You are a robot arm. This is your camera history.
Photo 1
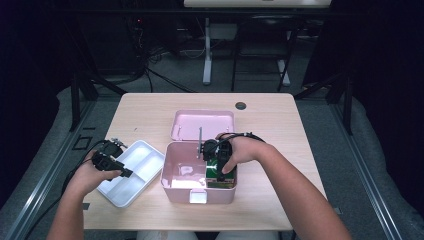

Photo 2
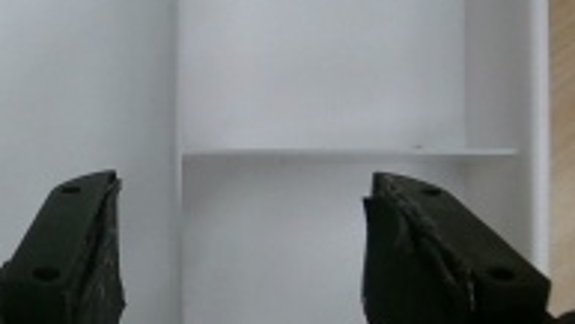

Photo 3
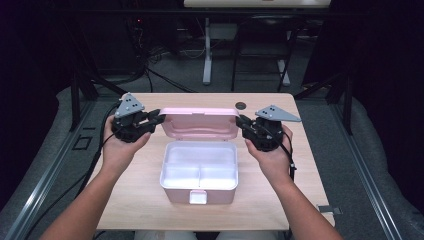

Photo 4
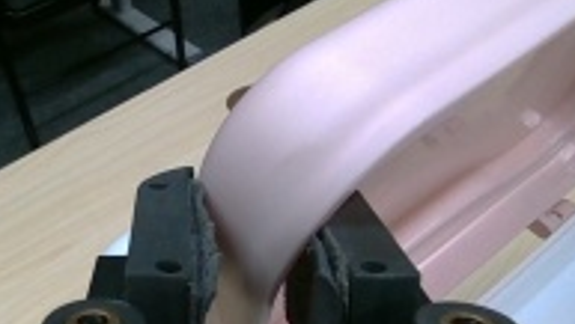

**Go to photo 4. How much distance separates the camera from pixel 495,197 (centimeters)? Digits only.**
26.3

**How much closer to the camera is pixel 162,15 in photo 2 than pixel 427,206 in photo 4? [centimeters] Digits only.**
8.5

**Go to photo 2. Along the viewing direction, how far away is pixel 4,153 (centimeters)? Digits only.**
15.6

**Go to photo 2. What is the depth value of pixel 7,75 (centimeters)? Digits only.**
15.6

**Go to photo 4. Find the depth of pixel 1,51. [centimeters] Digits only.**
125.7

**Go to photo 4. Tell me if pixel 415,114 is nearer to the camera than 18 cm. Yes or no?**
Yes

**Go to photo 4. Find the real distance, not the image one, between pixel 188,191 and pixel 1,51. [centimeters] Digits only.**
131.1

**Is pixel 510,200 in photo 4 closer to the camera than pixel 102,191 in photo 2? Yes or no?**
No

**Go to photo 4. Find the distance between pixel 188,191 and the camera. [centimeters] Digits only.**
9.8

